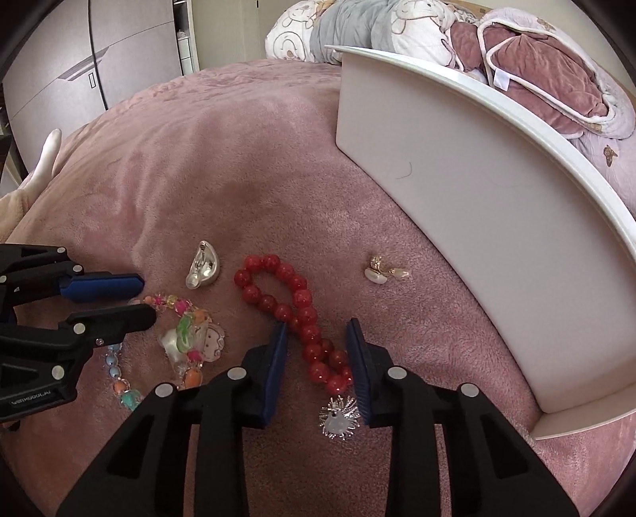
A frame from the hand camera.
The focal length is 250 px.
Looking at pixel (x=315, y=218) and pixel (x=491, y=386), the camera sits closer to pixel (x=491, y=386).
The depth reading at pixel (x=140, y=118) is 39 centimetres.
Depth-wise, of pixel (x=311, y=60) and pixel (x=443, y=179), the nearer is pixel (x=443, y=179).
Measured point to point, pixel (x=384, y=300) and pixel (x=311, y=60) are 114 centimetres apart.
